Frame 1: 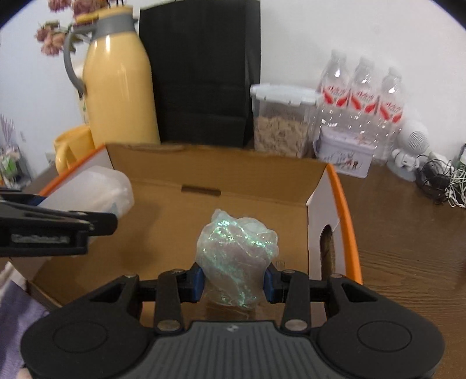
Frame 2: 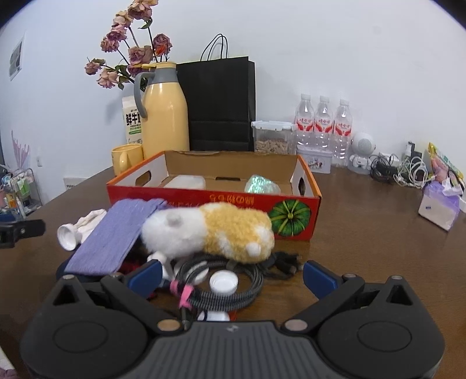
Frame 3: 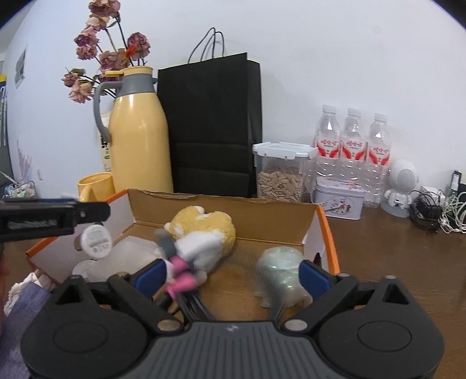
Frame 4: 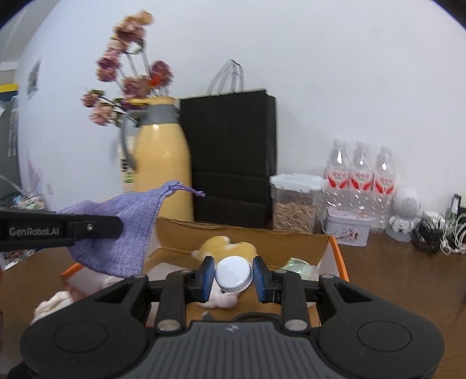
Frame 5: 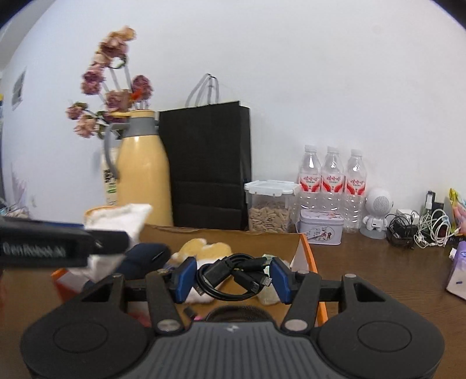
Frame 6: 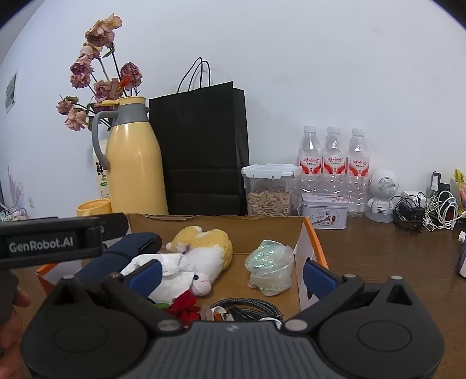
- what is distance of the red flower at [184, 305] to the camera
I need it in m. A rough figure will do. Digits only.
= 0.17
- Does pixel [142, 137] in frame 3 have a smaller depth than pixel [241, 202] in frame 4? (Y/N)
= Y
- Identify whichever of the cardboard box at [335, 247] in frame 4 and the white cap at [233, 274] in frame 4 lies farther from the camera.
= cardboard box
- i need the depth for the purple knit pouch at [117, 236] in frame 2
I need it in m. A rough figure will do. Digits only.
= 0.23
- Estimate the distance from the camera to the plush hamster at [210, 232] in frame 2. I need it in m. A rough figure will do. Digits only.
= 0.21
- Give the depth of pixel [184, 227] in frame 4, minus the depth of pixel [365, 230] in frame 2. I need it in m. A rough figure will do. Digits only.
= 0.07
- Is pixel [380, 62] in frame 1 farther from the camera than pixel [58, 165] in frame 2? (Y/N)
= N
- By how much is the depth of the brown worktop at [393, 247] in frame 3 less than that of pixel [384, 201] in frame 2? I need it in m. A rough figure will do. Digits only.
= 0.13
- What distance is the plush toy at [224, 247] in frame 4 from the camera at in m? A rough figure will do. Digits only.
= 0.32
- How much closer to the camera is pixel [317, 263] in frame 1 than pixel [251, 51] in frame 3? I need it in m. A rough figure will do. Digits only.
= 0.24
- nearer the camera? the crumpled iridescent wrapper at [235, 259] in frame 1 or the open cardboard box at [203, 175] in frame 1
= crumpled iridescent wrapper
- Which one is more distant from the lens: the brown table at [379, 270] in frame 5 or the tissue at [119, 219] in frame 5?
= brown table
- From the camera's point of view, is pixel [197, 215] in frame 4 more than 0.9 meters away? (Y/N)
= N
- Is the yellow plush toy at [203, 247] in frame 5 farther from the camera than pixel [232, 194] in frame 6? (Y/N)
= N
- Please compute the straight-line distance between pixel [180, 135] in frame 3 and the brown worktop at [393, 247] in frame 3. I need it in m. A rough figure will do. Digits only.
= 0.51
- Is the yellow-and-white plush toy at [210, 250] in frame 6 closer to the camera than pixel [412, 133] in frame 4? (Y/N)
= Y
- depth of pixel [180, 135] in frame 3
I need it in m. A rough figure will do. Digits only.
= 0.49
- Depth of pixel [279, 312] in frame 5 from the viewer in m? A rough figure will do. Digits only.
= 0.27
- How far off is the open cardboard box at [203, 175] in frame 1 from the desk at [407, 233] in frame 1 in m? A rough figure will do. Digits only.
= 0.31
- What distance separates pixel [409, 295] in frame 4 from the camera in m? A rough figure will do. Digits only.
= 0.25
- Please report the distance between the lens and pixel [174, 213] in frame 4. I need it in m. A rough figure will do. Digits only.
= 0.47
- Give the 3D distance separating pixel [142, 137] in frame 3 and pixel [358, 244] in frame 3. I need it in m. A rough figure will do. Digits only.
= 0.44
